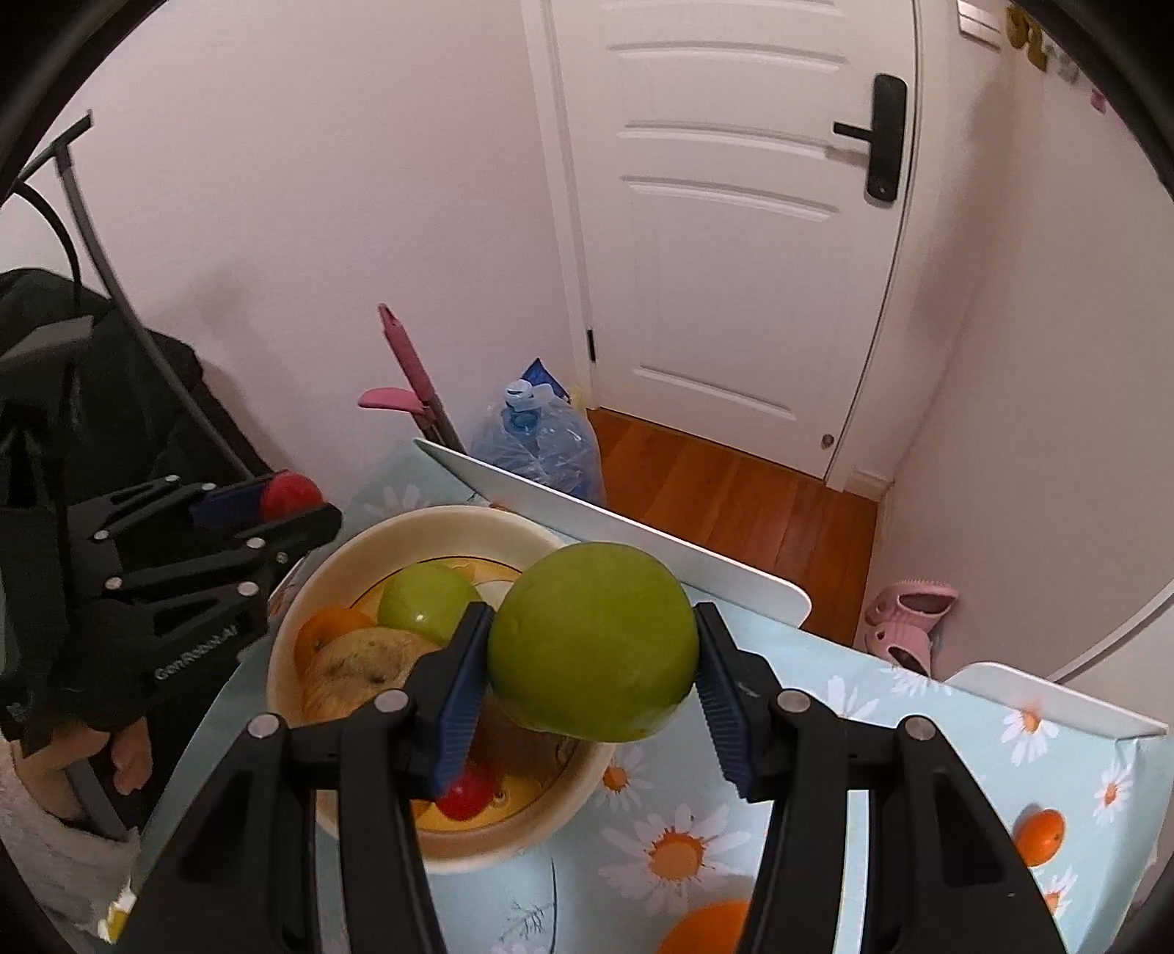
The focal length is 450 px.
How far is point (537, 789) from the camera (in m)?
0.18
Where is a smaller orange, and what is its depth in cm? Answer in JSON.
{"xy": [328, 624], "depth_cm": 19.8}
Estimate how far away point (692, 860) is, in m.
0.16
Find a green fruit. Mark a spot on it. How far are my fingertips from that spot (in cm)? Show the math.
Where the fingertips would meet: pixel (591, 624), depth ≈ 12.9 cm
Green fruit: pixel (593, 637), depth ≈ 8.9 cm
Forward = object depth − fingertip depth = 8.9 − 12.9 = -4.0 cm
Right of the fingertips ≈ 0.0 cm
Down from the fingertips ≈ -0.9 cm
Total distance = √(forward² + right² + down²) = √((-4.0)² + 0.0² + (-0.9)²) = 4.1 cm
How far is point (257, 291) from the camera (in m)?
0.47
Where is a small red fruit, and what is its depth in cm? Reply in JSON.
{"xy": [291, 492], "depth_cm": 17.1}
